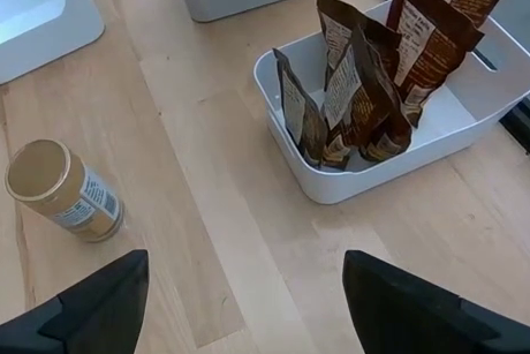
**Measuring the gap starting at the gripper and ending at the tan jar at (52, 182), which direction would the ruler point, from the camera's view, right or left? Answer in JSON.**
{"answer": "left"}

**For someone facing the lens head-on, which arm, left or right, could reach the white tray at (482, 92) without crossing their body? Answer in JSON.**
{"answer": "left"}

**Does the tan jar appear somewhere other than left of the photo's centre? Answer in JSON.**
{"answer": "no"}

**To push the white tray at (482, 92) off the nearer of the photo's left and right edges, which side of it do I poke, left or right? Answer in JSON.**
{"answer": "left"}

